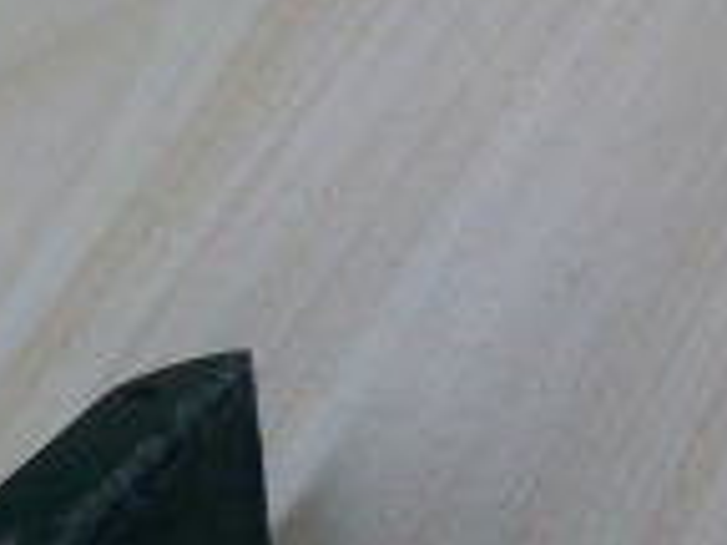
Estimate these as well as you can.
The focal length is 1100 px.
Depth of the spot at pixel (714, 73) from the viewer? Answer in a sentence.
The spot at pixel (714, 73) lies at roughly 5.1 in from the camera.
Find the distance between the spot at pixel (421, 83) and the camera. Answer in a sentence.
Measured from the camera, the spot at pixel (421, 83) is 5.4 in away.
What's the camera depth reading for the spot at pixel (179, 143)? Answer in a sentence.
The estimated depth of the spot at pixel (179, 143) from the camera is 5.4 in.
